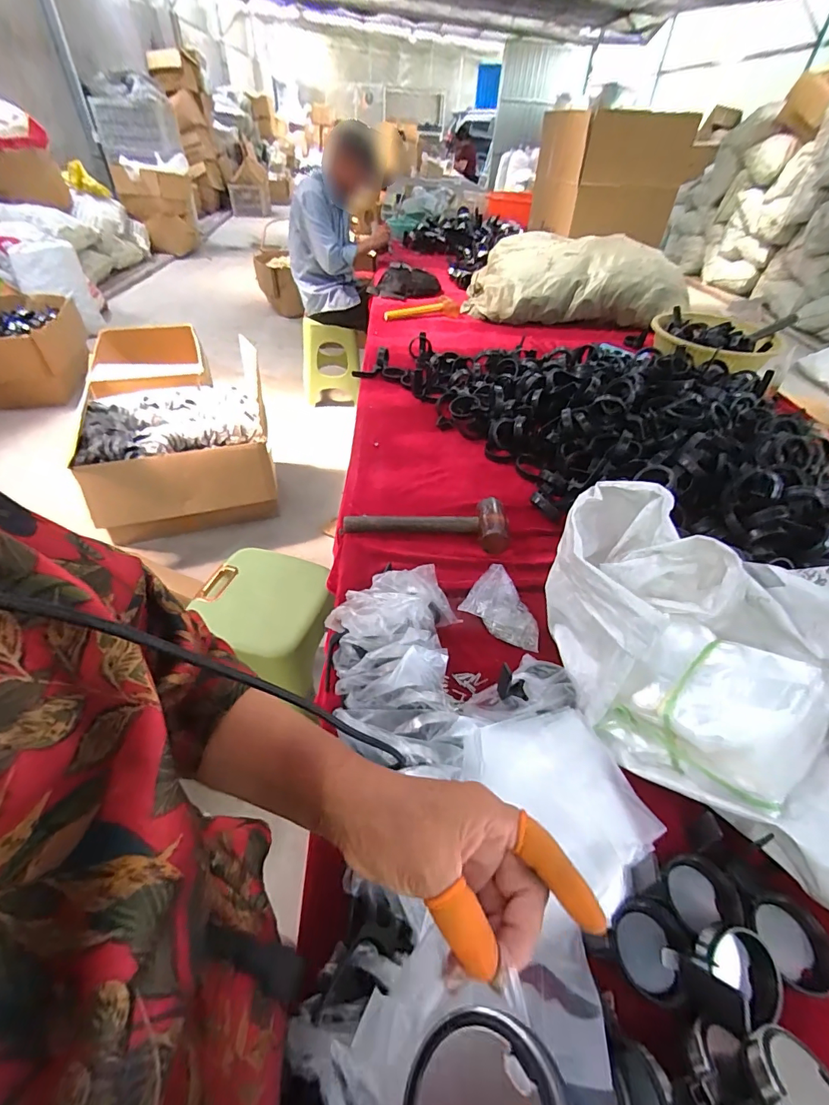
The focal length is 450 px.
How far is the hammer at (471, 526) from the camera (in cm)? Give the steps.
Edge pixels: (341, 526), (507, 526)
Physical size across the view ≈ 30.3 cm
Size in the image = 507 − 341 = 166 px
Distance = focal length × physical size ÷ size in the image = 450 × 30.3 ÷ 166 = 82.1 cm
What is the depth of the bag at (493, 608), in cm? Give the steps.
Edge pixels: (466, 595), (538, 650)
Physical size across the view ≈ 14.1 cm
Size in the image = √((538 − 466)² + (650 − 595)²) = 91 px
Distance = focal length × physical size ÷ size in the image = 450 × 14.1 ÷ 91 = 69.7 cm
